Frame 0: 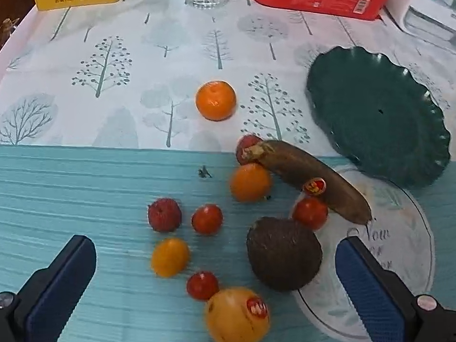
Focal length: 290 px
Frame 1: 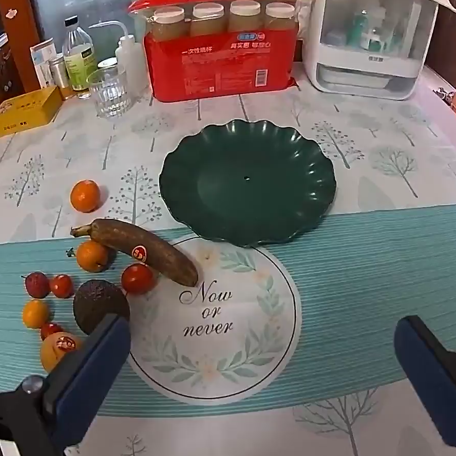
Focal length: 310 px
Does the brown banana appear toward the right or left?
left

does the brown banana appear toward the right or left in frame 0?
right

